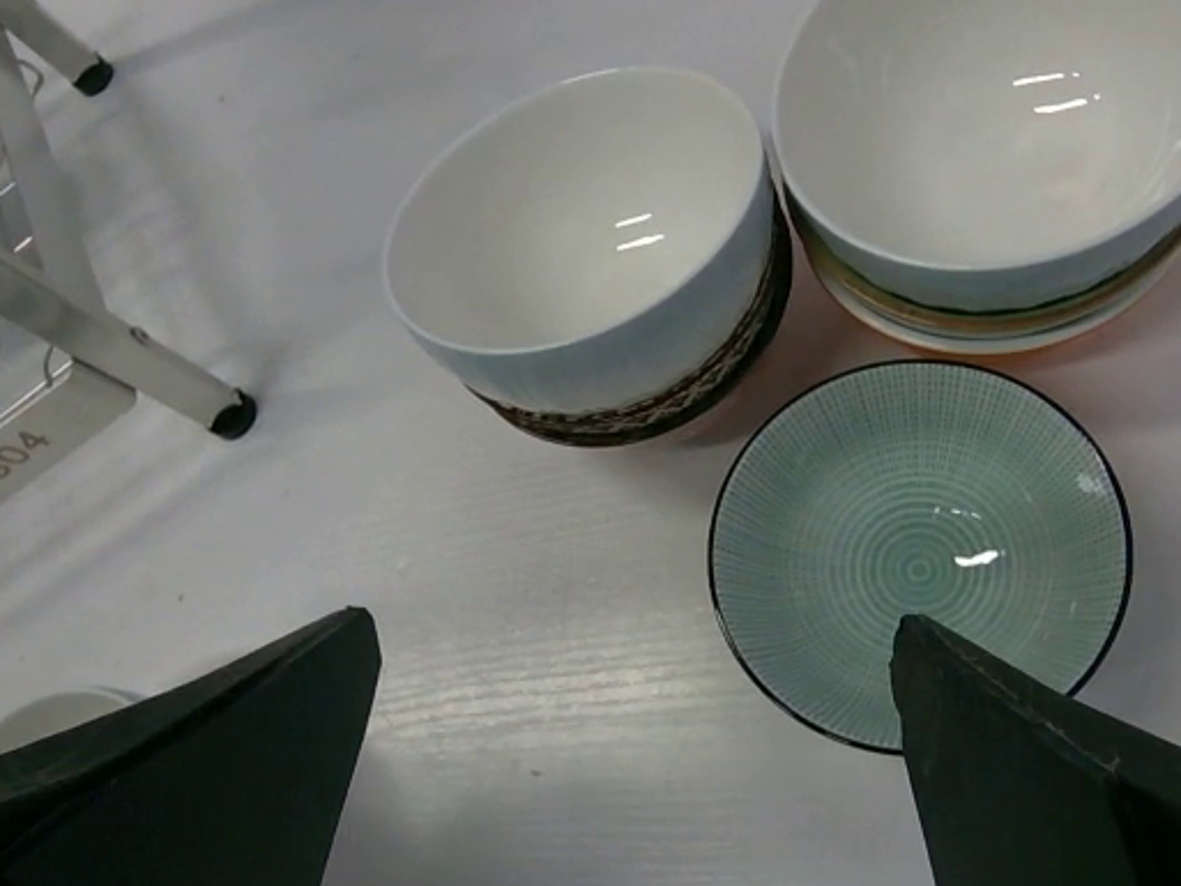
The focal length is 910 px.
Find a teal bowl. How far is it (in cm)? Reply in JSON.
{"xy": [931, 489], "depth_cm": 27.4}
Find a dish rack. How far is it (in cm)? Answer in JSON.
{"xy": [21, 362], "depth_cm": 46.1}
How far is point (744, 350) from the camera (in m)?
0.269
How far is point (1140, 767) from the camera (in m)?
0.084
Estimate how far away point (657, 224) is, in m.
0.286
